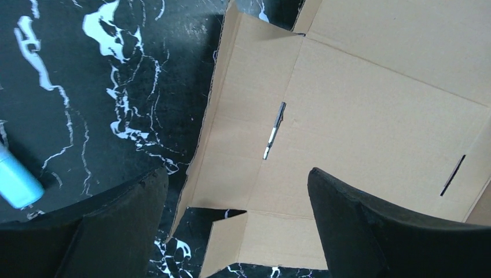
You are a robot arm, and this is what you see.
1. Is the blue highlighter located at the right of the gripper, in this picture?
no
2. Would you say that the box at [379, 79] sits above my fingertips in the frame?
yes
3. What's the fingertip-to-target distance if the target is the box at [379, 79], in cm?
19.3 cm
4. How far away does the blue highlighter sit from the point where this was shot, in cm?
19.8 cm
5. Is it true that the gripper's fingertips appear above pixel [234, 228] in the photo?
yes
